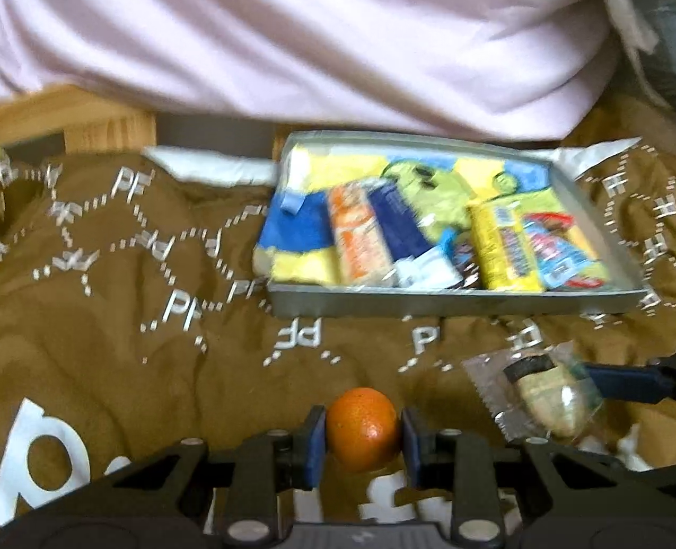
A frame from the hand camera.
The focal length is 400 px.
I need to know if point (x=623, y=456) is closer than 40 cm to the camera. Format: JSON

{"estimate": true}

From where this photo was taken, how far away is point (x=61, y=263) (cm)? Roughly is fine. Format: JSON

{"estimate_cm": 24}

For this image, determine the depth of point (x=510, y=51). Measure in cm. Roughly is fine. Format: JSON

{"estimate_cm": 47}

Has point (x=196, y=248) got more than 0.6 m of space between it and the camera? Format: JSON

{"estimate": false}

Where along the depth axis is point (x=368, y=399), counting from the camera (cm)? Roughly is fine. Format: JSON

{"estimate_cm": 13}

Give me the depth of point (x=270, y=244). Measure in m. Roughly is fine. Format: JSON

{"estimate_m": 0.30}

